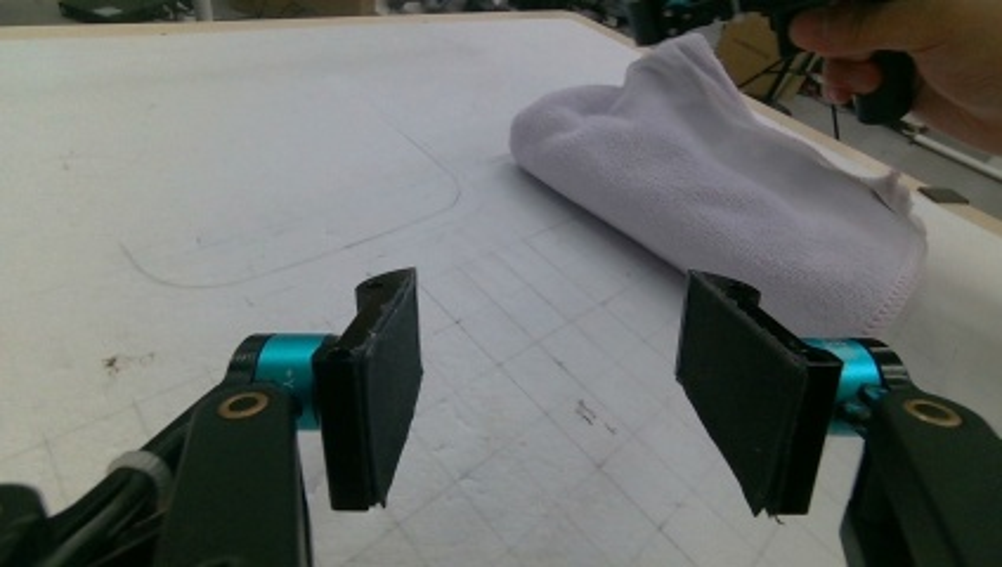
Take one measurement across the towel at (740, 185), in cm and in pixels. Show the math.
True span ≈ 17.6 cm
Edge pixels: (584, 85), (908, 292)
Span in the image = √((908 - 584)² + (292 - 85)²) = 384 px
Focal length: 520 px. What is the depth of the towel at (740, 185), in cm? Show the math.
Distance from the camera = focal length · true span / span in the image = 520 · 17.6 / 384 = 23.8 cm
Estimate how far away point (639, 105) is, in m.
0.26
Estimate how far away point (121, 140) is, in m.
0.23
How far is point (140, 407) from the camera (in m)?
0.14
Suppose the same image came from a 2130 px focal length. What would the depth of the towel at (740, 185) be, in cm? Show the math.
Distance from the camera = focal length · true span / span in the image = 2130 · 17.6 / 384 = 97.6 cm
